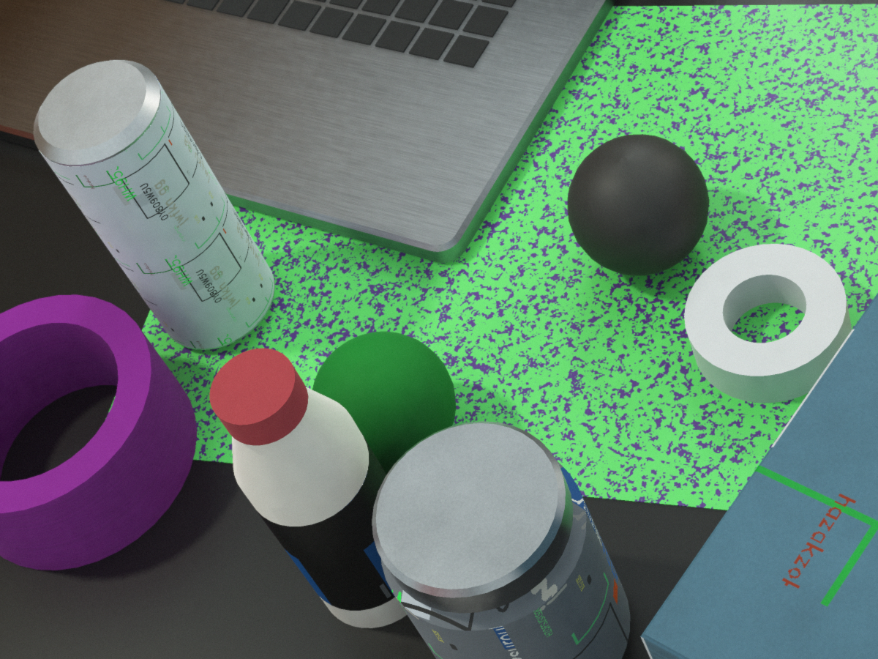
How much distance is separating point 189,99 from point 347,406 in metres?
0.243

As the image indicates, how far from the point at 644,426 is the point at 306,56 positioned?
269 mm

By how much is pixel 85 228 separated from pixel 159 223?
0.483 feet

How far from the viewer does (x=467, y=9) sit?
33.84 inches

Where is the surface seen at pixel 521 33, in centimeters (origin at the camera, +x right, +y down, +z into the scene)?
(3.7, -13.5, 84.2)

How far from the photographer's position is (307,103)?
2.807 ft

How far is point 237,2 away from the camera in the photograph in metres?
0.909

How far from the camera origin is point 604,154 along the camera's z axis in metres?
0.729

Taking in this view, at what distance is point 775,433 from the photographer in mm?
699

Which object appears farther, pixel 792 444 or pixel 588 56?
pixel 588 56

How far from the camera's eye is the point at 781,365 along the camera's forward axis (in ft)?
2.274

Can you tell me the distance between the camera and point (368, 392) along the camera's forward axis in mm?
696

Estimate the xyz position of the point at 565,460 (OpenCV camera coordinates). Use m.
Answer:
(0.049, 0.051, 0.719)

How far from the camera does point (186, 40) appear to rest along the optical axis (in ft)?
2.968

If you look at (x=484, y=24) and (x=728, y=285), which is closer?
(x=728, y=285)

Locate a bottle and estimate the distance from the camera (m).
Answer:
[308,481], 0.624 m

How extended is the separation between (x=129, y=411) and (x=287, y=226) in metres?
0.138

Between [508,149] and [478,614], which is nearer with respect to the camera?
[478,614]
